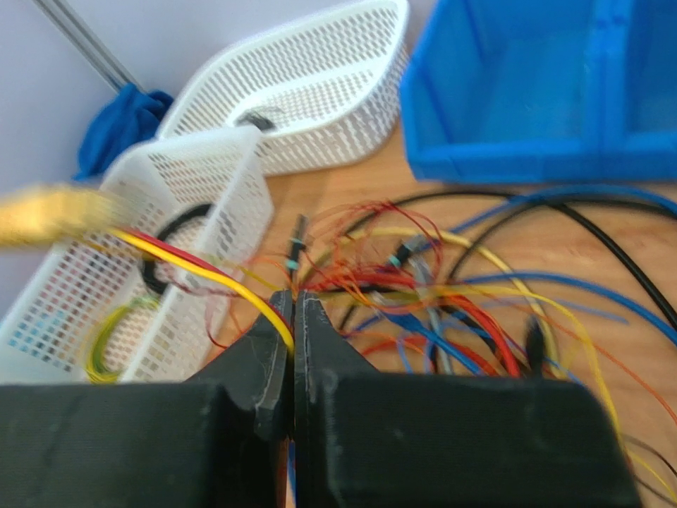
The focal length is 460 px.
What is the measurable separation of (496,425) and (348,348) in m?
0.064

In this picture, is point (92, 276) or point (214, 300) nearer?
point (214, 300)

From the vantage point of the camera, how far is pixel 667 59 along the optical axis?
432 millimetres

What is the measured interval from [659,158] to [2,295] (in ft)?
2.651

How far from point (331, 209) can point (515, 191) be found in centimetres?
19.1

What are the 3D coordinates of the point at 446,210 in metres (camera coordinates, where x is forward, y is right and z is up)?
(0.443, 0.101, 0.041)

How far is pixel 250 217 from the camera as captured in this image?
0.496 m

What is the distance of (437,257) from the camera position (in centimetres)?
41.2

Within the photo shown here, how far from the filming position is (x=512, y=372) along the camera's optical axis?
0.320 meters

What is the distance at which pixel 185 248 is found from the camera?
0.586 m

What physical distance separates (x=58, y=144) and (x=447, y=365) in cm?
72.1

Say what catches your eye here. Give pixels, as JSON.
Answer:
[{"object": "thin yellow wire", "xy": [206, 273]}]

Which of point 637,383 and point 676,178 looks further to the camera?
point 676,178

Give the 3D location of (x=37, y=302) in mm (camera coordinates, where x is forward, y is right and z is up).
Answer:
(507, -359, -58)

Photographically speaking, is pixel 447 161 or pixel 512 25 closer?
pixel 447 161

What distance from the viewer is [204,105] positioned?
0.703 metres

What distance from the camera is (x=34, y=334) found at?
502 millimetres

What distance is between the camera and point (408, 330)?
0.381 metres
